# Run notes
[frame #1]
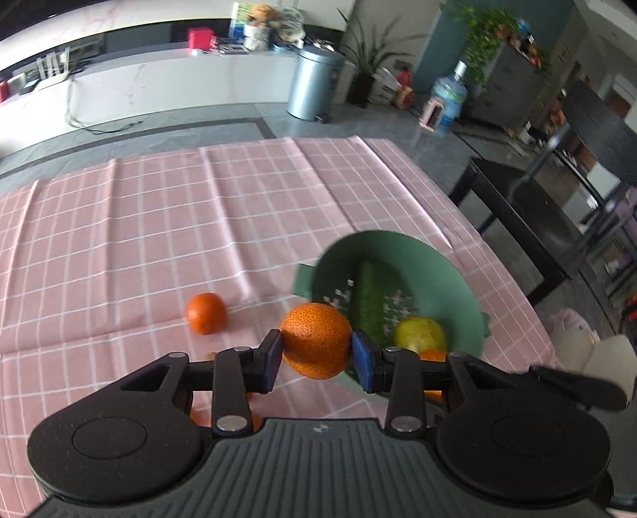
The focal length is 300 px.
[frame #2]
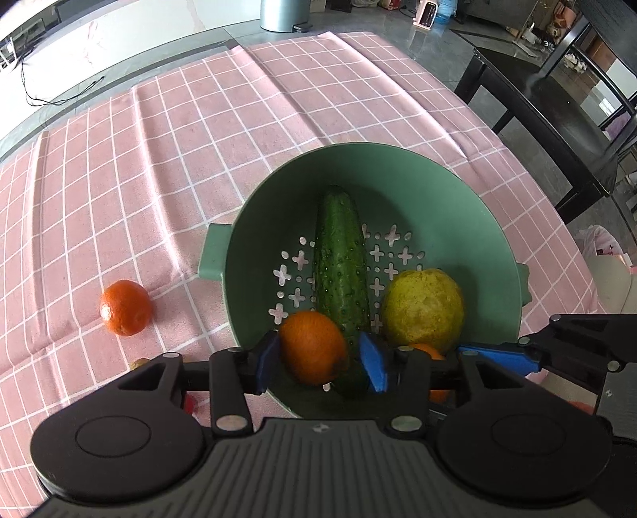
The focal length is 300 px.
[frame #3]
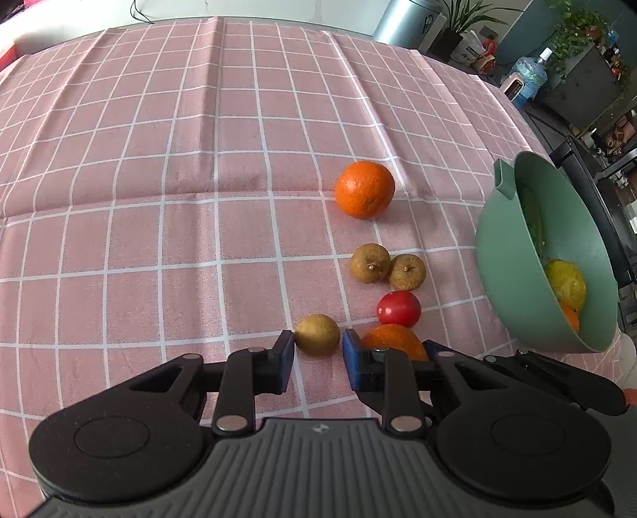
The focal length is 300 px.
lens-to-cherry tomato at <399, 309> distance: 177 mm
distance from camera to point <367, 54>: 350 mm
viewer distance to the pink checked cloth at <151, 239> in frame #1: 342 mm
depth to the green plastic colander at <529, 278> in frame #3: 161 mm
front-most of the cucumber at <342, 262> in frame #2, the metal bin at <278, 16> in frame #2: the cucumber
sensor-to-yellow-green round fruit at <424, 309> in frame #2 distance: 184 mm
